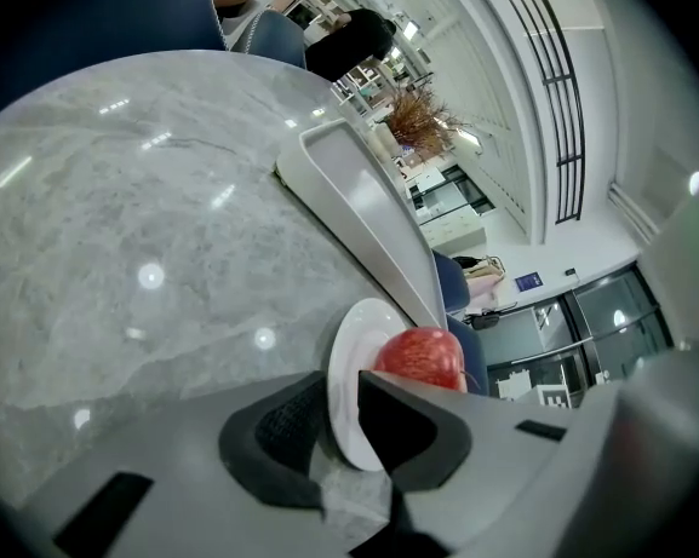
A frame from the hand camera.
I'd like to know which is nearer the camera: the apple at x=420, y=356 or the surface at x=184, y=262. the surface at x=184, y=262
how far away is the plate at x=345, y=372 from the camera in this shot
Report lengths in millimetres. 121 millimetres
What's the camera-distance offset of the surface at x=467, y=268 beyond the surface at x=294, y=199? Report lengths in millimetres. 2772 millimetres
Let me check the distance from the apple at x=420, y=356 to the surface at x=467, y=213. Report lengths in millimetres. 4488 millimetres
Depth of the surface at x=371, y=300 from the viewer? Report lengths in millimetres. 161 millimetres
Estimate the camera's range to the surface at x=353, y=246. Report lengths in millimetres. 177 millimetres
